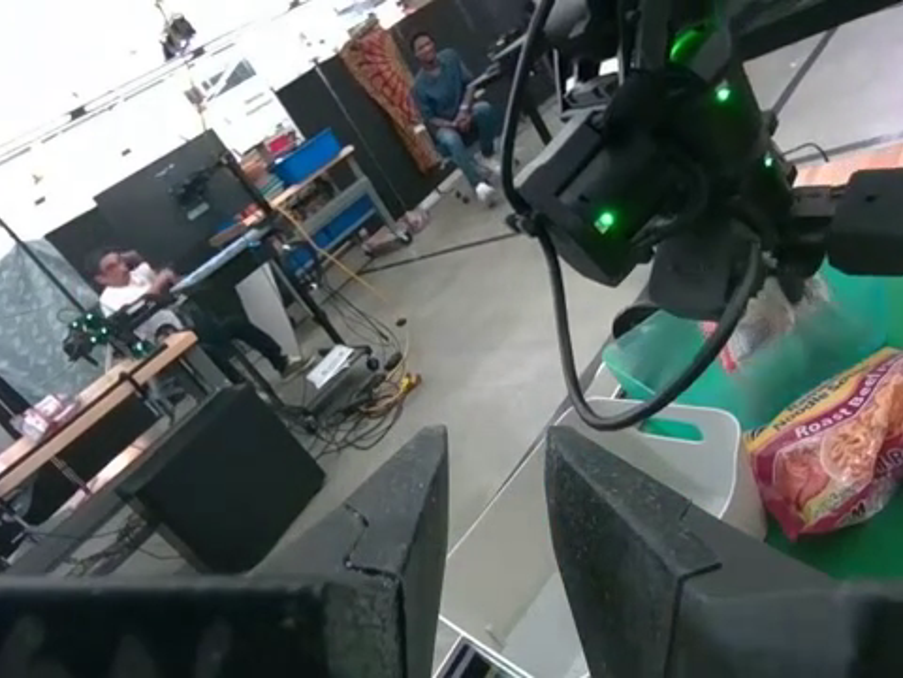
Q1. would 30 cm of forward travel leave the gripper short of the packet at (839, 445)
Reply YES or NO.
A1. NO

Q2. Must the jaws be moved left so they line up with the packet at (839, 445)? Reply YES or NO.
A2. NO

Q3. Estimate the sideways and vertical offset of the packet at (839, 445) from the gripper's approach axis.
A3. right 21.8 cm / down 11.8 cm

